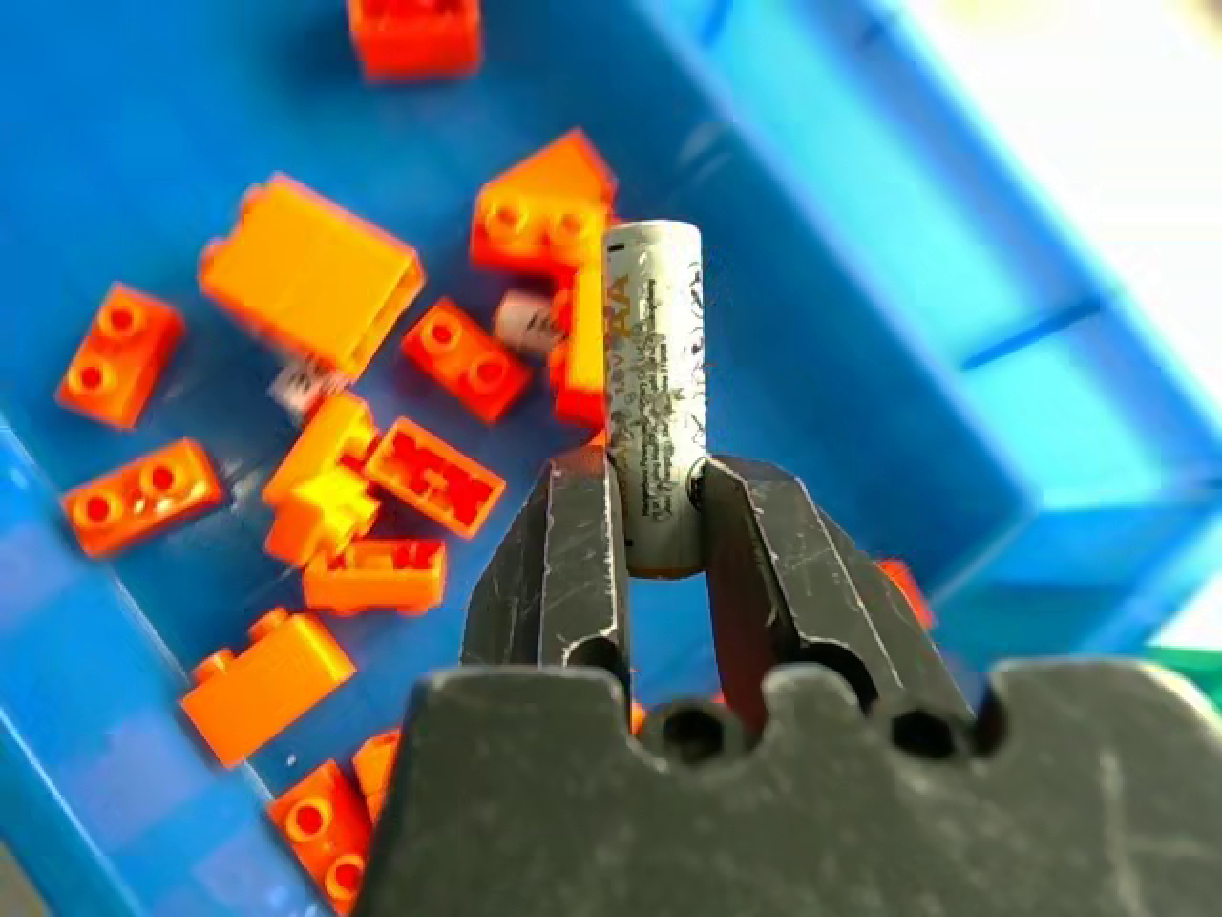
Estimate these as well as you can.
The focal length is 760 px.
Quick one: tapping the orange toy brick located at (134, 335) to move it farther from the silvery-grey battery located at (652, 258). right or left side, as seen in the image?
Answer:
right
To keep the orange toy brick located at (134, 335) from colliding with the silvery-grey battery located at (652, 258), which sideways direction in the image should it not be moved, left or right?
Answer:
right
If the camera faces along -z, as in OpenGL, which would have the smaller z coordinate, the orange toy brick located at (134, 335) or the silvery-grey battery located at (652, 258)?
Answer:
the orange toy brick
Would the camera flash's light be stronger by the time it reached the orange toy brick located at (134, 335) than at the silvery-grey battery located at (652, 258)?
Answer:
no
